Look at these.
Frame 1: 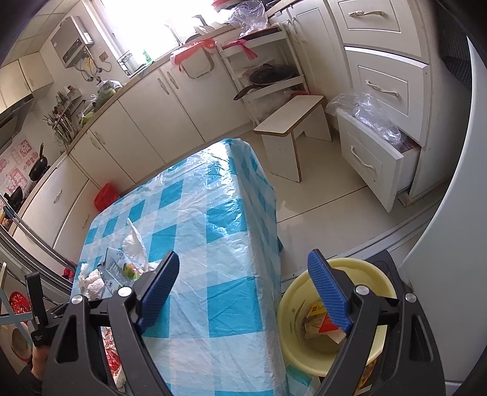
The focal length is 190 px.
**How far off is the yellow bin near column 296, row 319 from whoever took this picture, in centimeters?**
37.3

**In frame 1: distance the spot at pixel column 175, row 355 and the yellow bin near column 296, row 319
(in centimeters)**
32.8

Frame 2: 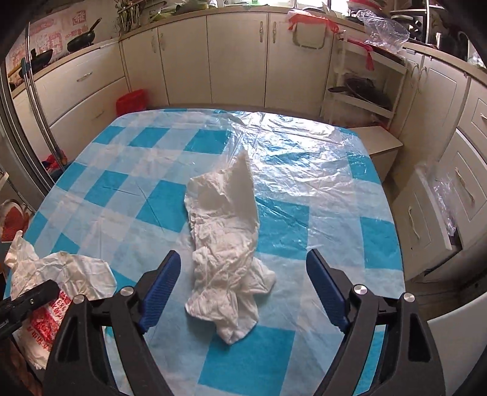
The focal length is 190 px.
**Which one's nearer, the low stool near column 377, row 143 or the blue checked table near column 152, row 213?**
blue checked table

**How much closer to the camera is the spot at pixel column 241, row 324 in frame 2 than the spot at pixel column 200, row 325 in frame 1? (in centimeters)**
4.9

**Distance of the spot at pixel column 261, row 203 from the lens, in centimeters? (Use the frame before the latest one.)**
51.5

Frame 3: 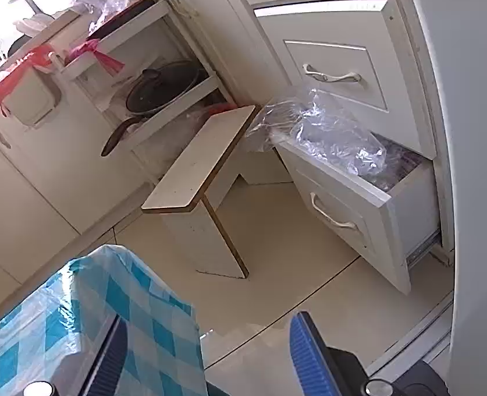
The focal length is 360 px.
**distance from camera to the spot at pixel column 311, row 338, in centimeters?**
9.6

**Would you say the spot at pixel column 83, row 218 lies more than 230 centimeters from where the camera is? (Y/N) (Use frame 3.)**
N.

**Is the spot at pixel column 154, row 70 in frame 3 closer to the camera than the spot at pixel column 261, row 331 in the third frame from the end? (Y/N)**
N.

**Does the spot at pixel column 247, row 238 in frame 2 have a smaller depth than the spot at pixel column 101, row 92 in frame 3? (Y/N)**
Y.

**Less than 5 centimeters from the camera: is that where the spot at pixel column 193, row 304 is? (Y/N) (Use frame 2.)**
N.

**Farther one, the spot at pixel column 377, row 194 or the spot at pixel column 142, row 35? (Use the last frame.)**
spot at pixel column 142, row 35

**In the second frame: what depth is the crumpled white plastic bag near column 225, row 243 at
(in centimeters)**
13.6

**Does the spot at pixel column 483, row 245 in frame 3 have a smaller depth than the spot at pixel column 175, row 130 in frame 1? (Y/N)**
Y.

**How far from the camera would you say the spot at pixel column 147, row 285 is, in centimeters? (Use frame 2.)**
7.6

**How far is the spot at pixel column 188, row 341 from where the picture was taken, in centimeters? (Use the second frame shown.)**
10.1

